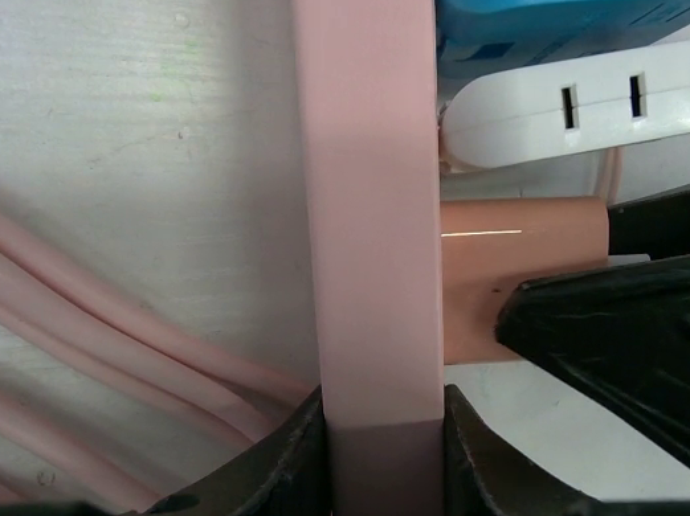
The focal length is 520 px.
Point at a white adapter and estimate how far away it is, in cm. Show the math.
Position in the image: (654, 91)
Edge pixels: (572, 60), (587, 150)
Size in the image = √((587 - 572)² + (150 - 60)²) = 91 px
Physical size ≈ 1.5 cm
Distance from the camera = focal length × physical size / size in the image = 520 × 1.5 / 91 = 8.6 cm
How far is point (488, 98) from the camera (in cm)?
9.1
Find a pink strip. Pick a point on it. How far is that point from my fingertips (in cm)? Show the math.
Where the fingertips would meet: at (391, 392), depth ≈ 14.8 cm
Pink strip: at (366, 37), depth ≈ 8.9 cm
Forward = object depth - fingertip depth = 8.9 - 14.8 = -5.9 cm
Right of the fingertips ≈ -0.1 cm
Down from the fingertips ≈ -7.1 cm
Straight-line distance = √(forward² + right² + down²) = √((-5.9)² + (-0.1)² + (-7.1)²) = 9.2 cm
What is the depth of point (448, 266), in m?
0.118
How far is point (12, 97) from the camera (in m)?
0.106
